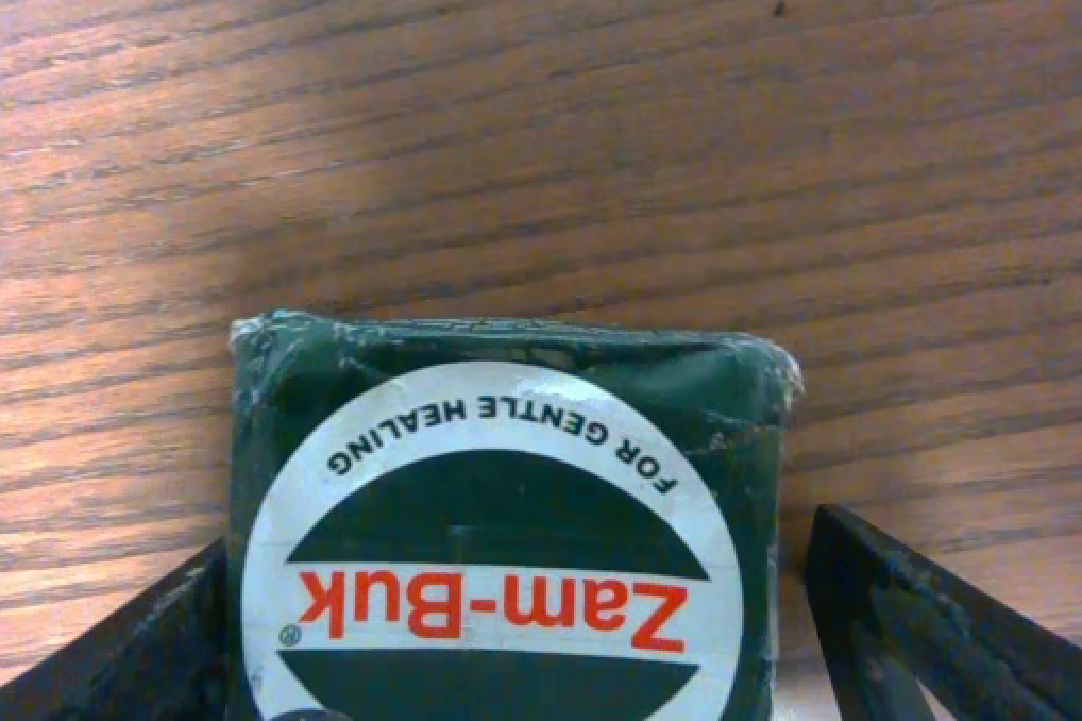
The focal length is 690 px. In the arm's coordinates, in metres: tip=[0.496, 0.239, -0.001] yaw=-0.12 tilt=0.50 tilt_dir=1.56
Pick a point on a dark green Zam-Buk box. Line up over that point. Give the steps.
Dark green Zam-Buk box: at (504, 530)
Where the gripper would land: (517, 588)
Error right in the picture ≈ 0.000 m
Error up in the picture ≈ 0.012 m
Picture right, in the arm's axes = (cos(yaw), sin(yaw)) = (cos(-0.12), sin(-0.12)) = (0.993, -0.120)
Picture up, in the arm's axes = (-sin(yaw), cos(yaw)) = (0.120, 0.993)
Move = error right × picture right + error up × picture up = 0.000 × (0.993, -0.120) + 0.012 × (0.120, 0.993) = (0.001, 0.012) m
Goal = tip + move = (0.496, 0.239) + (0.001, 0.012) = (0.497, 0.251) m
Distance to move = √(0.001² + 0.012²) = 0.012 m
Lined up before moving (within 0.02 m)? 0.012 < 0.02, so yes
